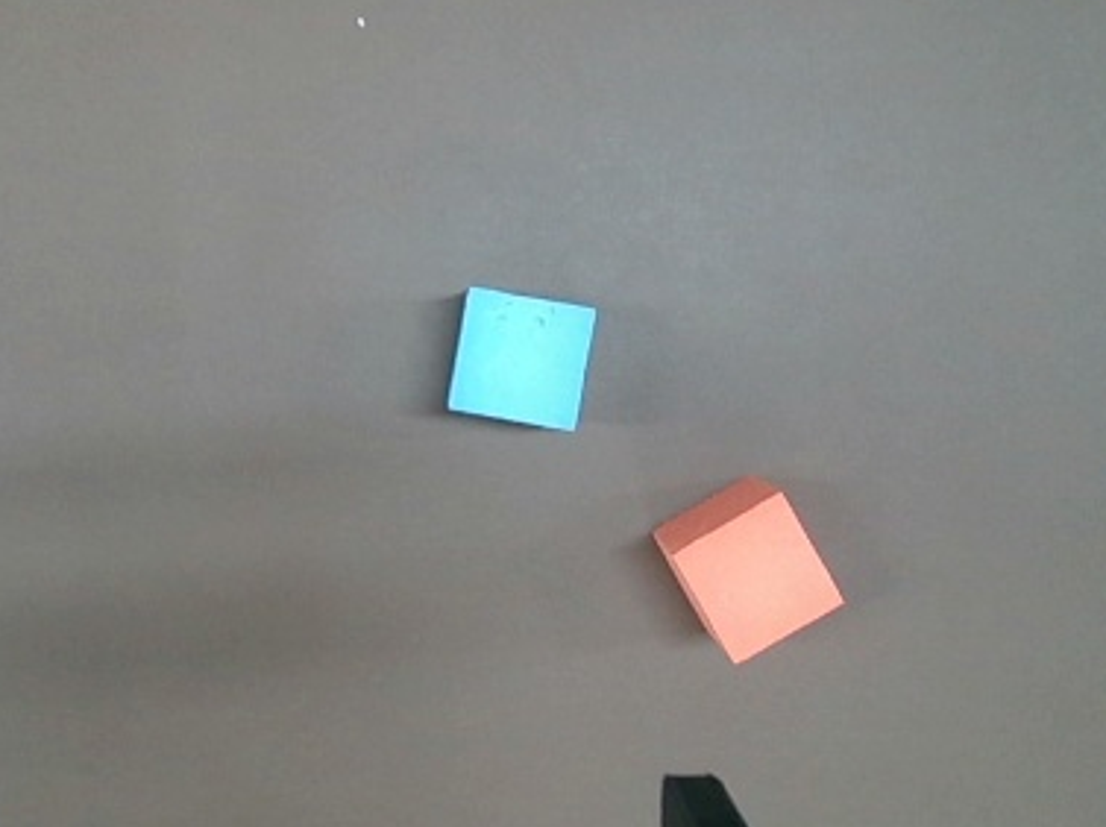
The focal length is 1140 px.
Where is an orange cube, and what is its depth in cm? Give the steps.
Pixel: (737, 549)
Endpoints: (710, 500), (786, 635)
Size in the image = √((786 - 710)² + (635 - 500)²) = 155 px
Physical size ≈ 7.4 cm
Depth = focal length × physical size / size in the image = 1140 × 7.4 / 155 = 54.4 cm
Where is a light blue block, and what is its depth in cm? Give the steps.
Pixel: (523, 350)
Endpoints: (459, 349), (586, 370)
Size in the image = √((586 - 459)² + (370 - 349)²) = 129 px
Physical size ≈ 6.1 cm
Depth = focal length × physical size / size in the image = 1140 × 6.1 / 129 = 53.9 cm
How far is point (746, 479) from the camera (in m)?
0.593
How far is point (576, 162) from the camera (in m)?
0.586
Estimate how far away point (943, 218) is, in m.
0.583
